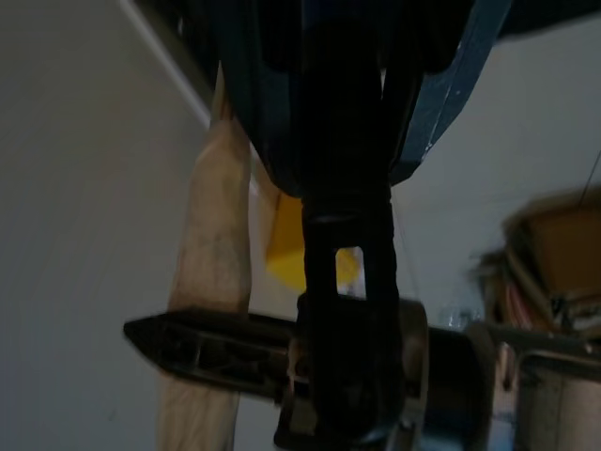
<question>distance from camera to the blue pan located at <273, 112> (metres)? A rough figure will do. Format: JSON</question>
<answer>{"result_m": 0.07}</answer>
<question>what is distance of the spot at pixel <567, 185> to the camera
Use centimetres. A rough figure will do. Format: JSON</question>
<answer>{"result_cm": 90}</answer>
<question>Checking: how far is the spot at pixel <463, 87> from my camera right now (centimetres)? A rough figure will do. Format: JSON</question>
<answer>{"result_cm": 7}</answer>
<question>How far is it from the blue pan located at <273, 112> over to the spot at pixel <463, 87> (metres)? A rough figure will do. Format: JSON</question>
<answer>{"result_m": 0.03}</answer>
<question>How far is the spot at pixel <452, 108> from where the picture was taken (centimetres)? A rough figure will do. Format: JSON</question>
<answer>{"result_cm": 7}</answer>
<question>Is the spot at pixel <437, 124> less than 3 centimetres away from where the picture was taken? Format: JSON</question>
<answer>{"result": false}</answer>
